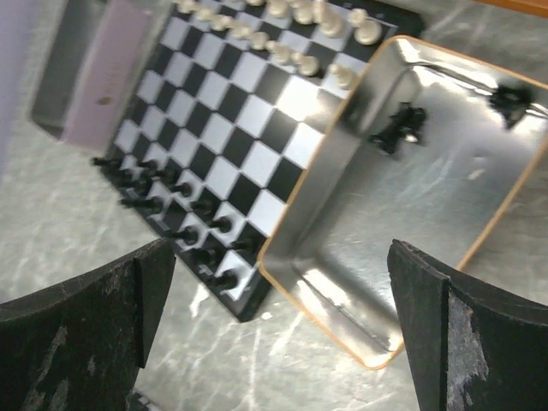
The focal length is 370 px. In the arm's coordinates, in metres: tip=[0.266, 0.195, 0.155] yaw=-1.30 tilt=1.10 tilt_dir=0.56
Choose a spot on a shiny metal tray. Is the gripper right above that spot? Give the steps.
Shiny metal tray: pixel (425, 196)
Going straight down, the gripper lands at: (387, 254)
Gap right in the image: about 0.030 m
Gap up in the image: about 0.041 m
Image right, in the arm's axes = (cos(yaw), sin(yaw)) = (cos(-1.30), sin(-1.30)) = (0.267, -0.964)
Image up, in the arm's axes = (-sin(yaw), cos(yaw)) = (0.964, 0.267)
Move = gap right * image right + gap up * image up = 0.030 * (0.267, -0.964) + 0.041 * (0.964, 0.267) = (0.048, -0.018) m
Goal = tip + move = (0.266, 0.195) + (0.048, -0.018) = (0.314, 0.177) m
Length of the move = sqrt(0.048^2 + (-0.018)^2) = 0.051 m
Lined up (within 0.02 m)? 0.051 >= 0.02, so no
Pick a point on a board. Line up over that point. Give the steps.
Board: pixel (228, 117)
Going straight down, the gripper lands at: (387, 254)
Gap right in the image: about -0.142 m
Gap up in the image: about 0.131 m
Image right, in the arm's axes = (cos(yaw), sin(yaw)) = (cos(-1.30), sin(-1.30)) = (0.267, -0.964)
Image up, in the arm's axes = (-sin(yaw), cos(yaw)) = (0.964, 0.267)
Move = gap right * image right + gap up * image up = -0.142 * (0.267, -0.964) + 0.131 * (0.964, 0.267) = (0.088, 0.172) m
Goal = tip + move = (0.266, 0.195) + (0.088, 0.172) = (0.354, 0.367) m
Length of the move = sqrt(0.088^2 + 0.172^2) = 0.193 m
Lined up already (within 0.02 m)? 0.193 >= 0.02, so no
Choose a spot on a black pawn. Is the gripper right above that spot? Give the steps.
Black pawn: pixel (225, 282)
Going straight down, the gripper lands at: (387, 254)
Gap right in the image: about -0.140 m
Gap up in the image: about -0.022 m
Image right, in the arm's axes = (cos(yaw), sin(yaw)) = (cos(-1.30), sin(-1.30)) = (0.267, -0.964)
Image up, in the arm's axes = (-sin(yaw), cos(yaw)) = (0.964, 0.267)
Move = gap right * image right + gap up * image up = -0.140 * (0.267, -0.964) + (-0.022) * (0.964, 0.267) = (-0.059, 0.129) m
Goal = tip + move = (0.266, 0.195) + (-0.059, 0.129) = (0.207, 0.324) m
Length of the move = sqrt((-0.059)^2 + 0.129^2) = 0.142 m
Lined up (within 0.02 m)? 0.142 >= 0.02, so no
